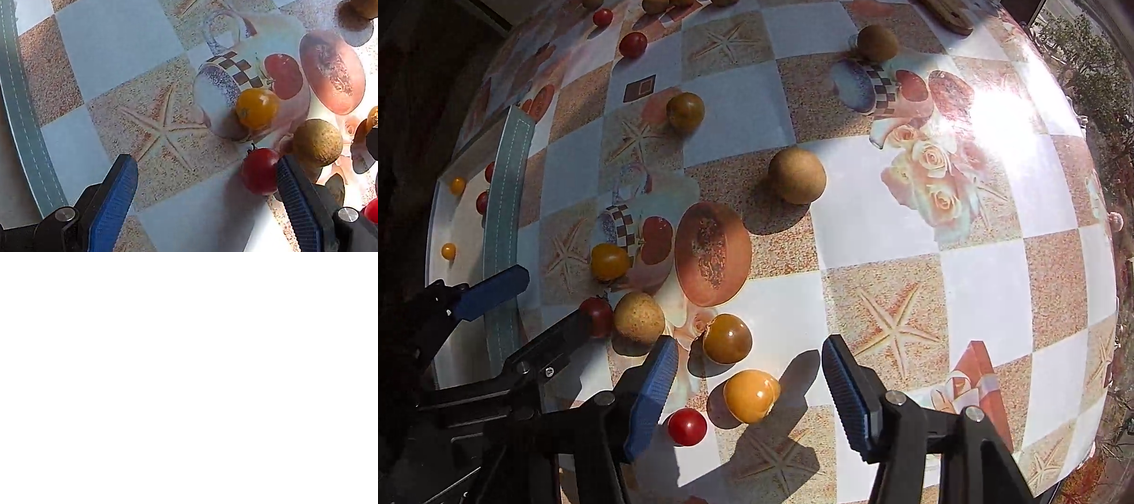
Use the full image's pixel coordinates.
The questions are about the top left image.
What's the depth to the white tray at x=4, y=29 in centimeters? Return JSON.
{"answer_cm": 13.4}
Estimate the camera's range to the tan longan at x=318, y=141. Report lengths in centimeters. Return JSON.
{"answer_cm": 12.3}
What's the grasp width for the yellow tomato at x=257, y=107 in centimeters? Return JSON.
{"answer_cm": 2.0}
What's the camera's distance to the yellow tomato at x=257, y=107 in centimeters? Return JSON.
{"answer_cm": 13.3}
